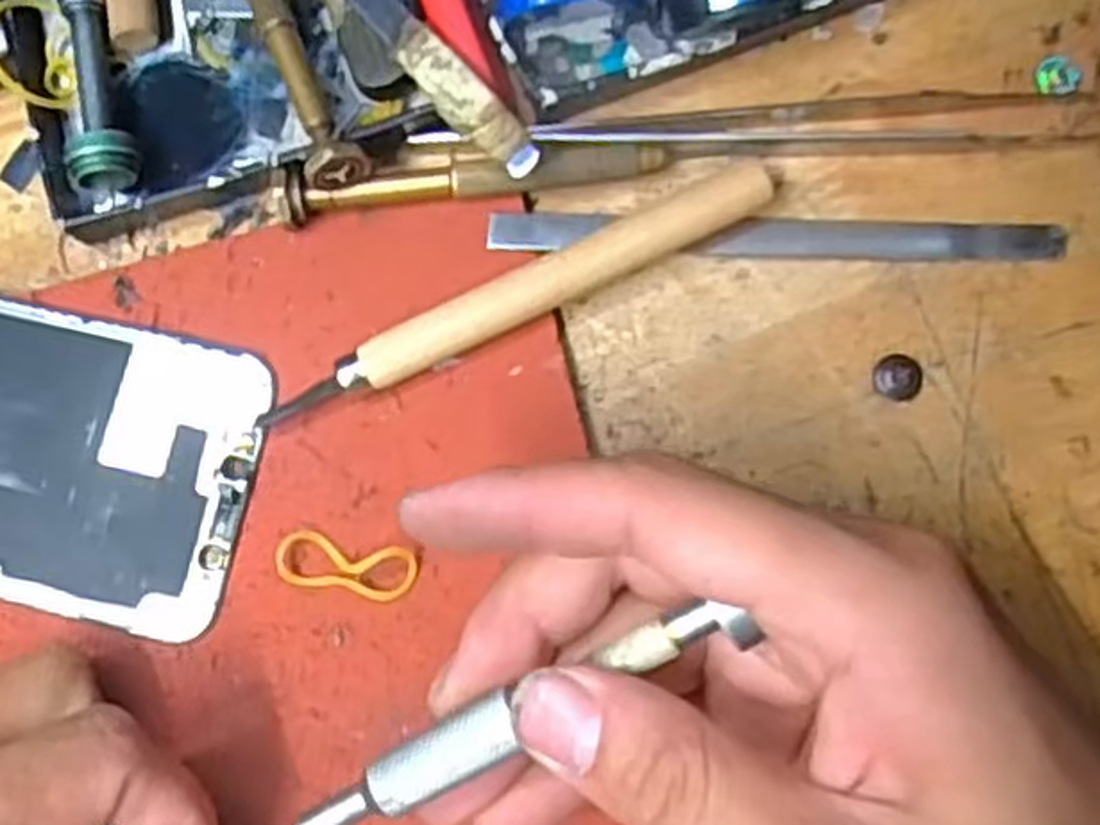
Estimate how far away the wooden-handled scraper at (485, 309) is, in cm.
26.2
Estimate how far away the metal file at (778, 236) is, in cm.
26.7
